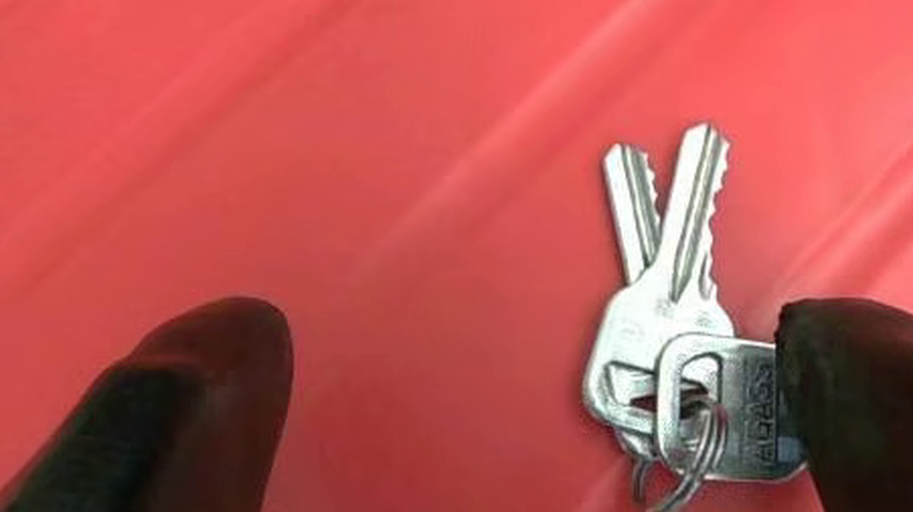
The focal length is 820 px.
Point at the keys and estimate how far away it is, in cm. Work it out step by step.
Pixel: (667, 322)
Edge pixels: (625, 146), (707, 480)
Apparent size = √((707 − 625)² + (480 − 146)²) = 344 px
True size ≈ 4.6 cm
Distance from the camera = focal length × true size ÷ apparent size = 820 × 4.6 ÷ 344 = 11.0 cm
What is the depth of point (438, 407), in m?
0.11
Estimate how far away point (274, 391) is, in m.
0.09
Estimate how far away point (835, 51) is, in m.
0.12
